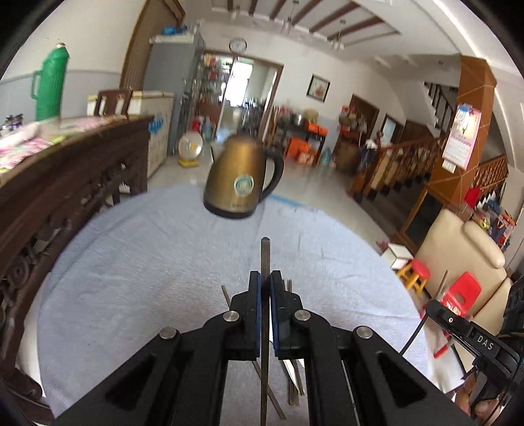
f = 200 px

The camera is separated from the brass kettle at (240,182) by 0.52 m.
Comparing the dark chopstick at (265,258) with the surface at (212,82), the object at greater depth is the surface at (212,82).
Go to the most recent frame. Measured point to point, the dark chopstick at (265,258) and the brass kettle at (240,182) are 0.42 m apart.
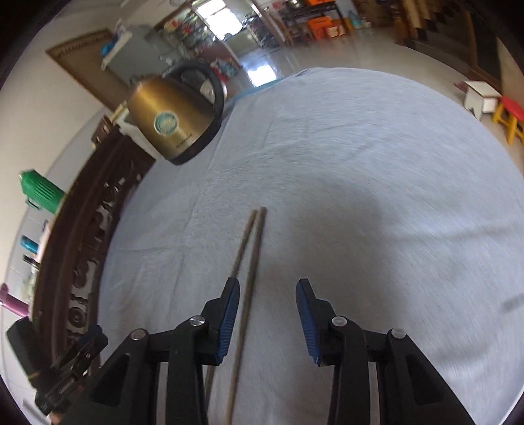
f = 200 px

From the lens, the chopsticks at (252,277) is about 0.19 m away.
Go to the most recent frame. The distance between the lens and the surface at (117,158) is 0.58 m.
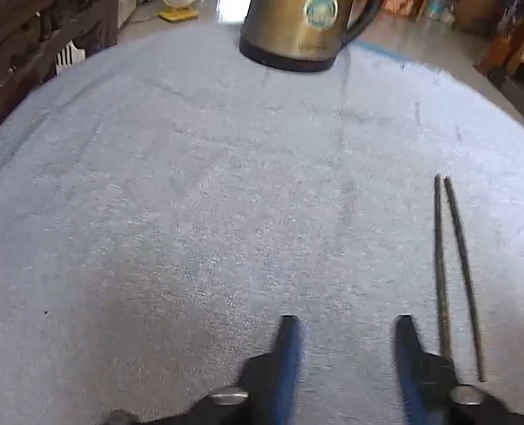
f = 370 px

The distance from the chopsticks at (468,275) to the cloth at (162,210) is 0.28 m.
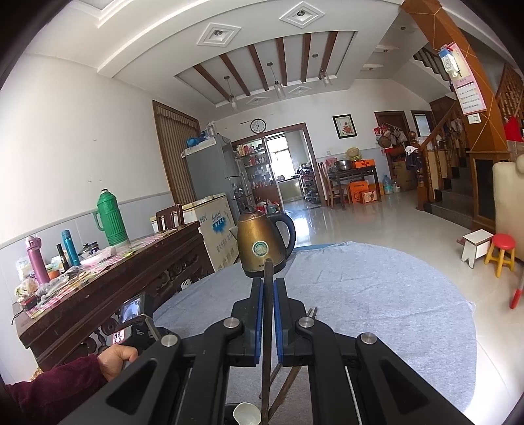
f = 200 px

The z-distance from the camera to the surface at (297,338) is 0.08 m.
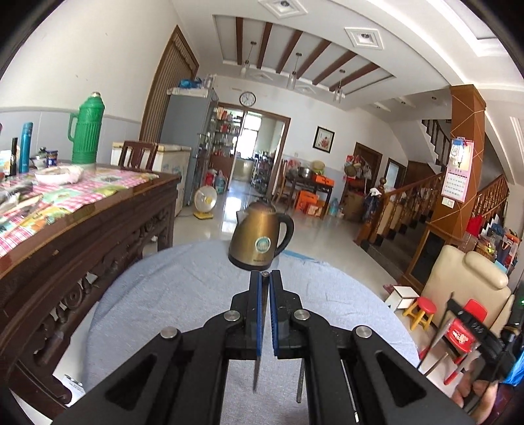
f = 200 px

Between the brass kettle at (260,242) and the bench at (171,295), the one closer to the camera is the bench.
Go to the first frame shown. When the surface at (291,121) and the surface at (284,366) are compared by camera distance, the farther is the surface at (291,121).
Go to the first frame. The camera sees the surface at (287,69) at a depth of 3.38 m.
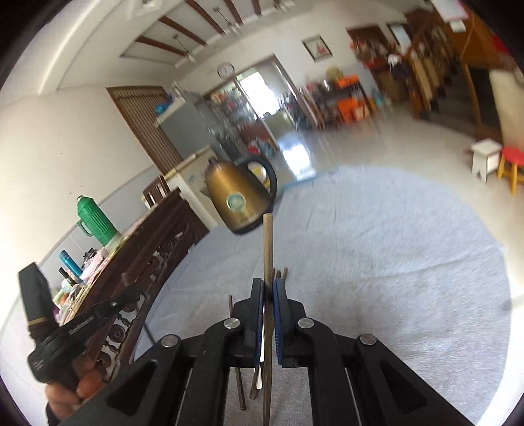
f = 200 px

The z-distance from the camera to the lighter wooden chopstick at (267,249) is 0.14 m.
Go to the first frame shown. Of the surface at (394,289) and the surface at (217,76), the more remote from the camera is the surface at (217,76).
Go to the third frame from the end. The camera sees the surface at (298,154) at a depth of 4.50 m.
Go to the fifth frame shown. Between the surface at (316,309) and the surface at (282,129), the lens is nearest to the surface at (316,309).
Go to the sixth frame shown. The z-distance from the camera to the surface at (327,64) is 3.02 m.
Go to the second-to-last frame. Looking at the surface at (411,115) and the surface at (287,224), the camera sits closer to the surface at (287,224).
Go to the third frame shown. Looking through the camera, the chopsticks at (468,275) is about 0.30 m away.
